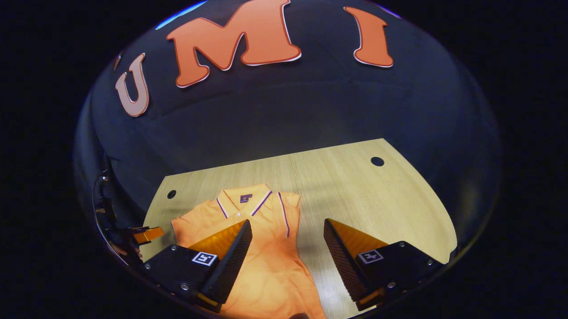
**Question:** What's the z-distance of the shirt seen at 269,267 from the camera? Round it.
**Answer:** 23 centimeters

**Question:** Tell me if the point at 231,75 is nearer to the camera than 50 centimeters.
**Answer:** Yes

**Question:** Depth reading at the point at 171,195? Round it.
**Answer:** 45 centimeters

**Question:** What's the z-distance of the point at 283,136 from the camera? Round it.
**Answer:** 50 centimeters

**Question:** Can you measure the shirt seen at 269,267 to the point at 286,135? Round it.
**Answer:** 45 centimeters

